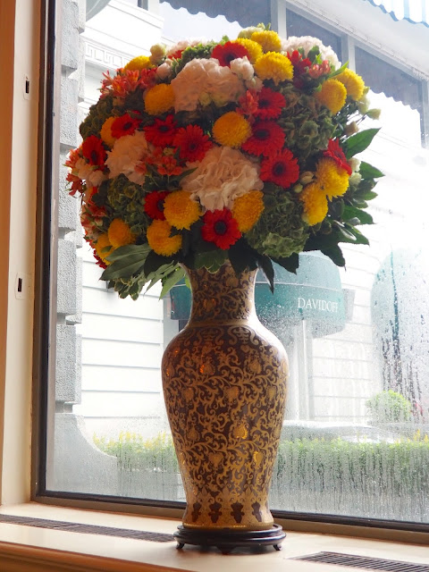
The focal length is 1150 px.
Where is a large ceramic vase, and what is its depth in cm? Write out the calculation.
Pixel: (226, 408)
Edge pixels: (223, 266), (223, 545)
Size in pixels = 545 - 266 = 279 px
Physical size: about 62.4 cm
Depth = focal length * physical size / size in pixels = 1150 * 62.4 / 279 = 257.2 cm
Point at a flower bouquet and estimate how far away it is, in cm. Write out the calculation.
Pixel: (222, 159)
Edge pixels: (72, 194), (375, 113)
Size in pixels = sqrt((375 - 72)^2 + (194 - 113)^2) = 314 px
Physical size: about 70.0 cm
Depth = focal length * physical size / size in pixels = 1150 * 70.0 / 314 = 256.4 cm
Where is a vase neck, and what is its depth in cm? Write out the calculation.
Pixel: (222, 294)
Edge pixels: (192, 294), (253, 294)
Size in pixels = 253 - 192 = 61 px
Physical size: about 14.1 cm
Depth = focal length * physical size / size in pixels = 1150 * 14.1 / 61 = 265.8 cm
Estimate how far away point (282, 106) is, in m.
2.54
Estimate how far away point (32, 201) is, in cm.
396.4
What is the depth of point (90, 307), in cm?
385.6
